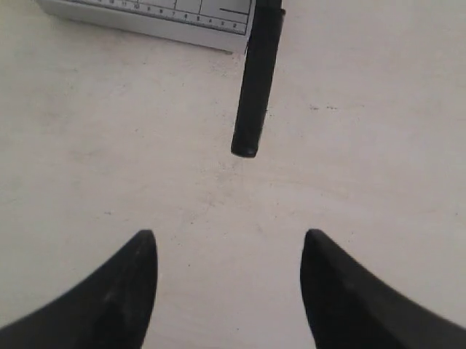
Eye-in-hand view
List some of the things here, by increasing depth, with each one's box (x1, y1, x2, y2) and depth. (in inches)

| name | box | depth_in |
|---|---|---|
| black handle | [231, 1, 285, 158] | 9.6 |
| white measuring scale | [37, 0, 256, 52] | 11.5 |

